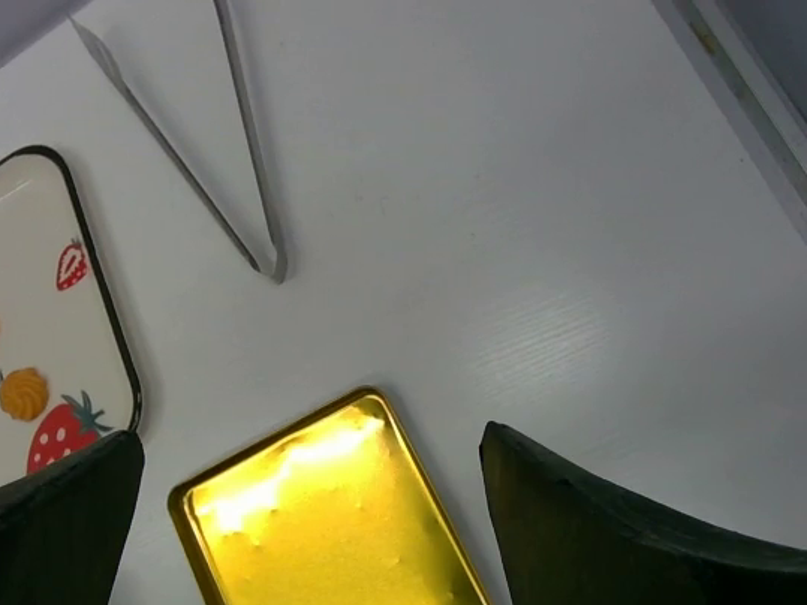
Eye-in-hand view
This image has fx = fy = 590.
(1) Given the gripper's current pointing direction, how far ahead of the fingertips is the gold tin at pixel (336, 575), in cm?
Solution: 5.9
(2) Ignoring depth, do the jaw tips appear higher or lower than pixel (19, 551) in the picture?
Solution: higher
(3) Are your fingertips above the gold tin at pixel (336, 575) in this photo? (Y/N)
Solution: Y
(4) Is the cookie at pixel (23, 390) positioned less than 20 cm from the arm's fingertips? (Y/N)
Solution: N
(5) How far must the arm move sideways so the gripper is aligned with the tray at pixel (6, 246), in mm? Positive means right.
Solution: -261
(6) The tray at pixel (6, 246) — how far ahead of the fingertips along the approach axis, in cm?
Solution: 30.6
